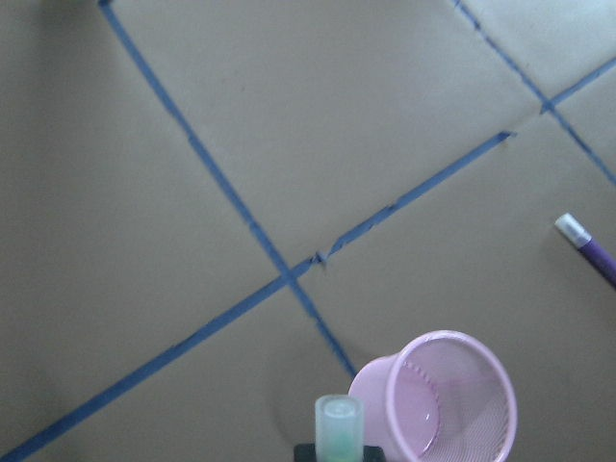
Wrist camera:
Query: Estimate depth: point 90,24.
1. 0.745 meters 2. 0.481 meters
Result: 2
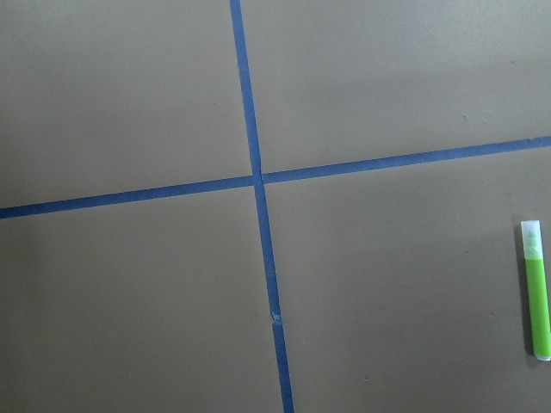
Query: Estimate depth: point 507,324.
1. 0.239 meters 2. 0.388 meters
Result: 2
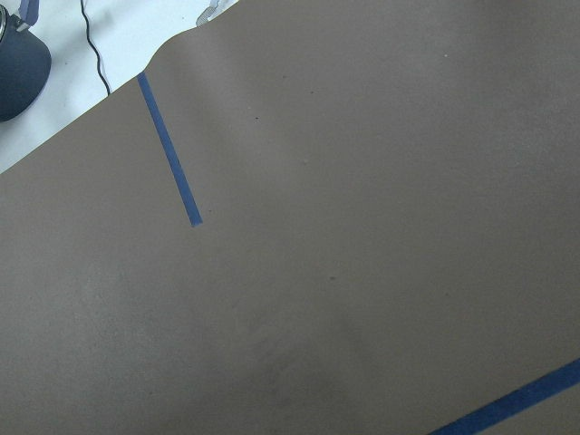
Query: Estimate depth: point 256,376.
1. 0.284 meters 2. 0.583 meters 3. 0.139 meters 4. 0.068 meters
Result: 1
